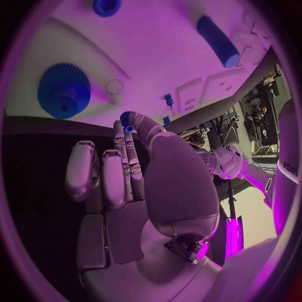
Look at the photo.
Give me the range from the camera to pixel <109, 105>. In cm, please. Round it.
about 12 cm
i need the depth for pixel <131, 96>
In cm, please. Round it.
about 12 cm
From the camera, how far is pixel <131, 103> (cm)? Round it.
about 14 cm
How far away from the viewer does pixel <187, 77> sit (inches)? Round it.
about 4 in
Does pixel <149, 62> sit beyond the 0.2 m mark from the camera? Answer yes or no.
no
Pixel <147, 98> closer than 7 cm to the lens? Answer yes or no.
no
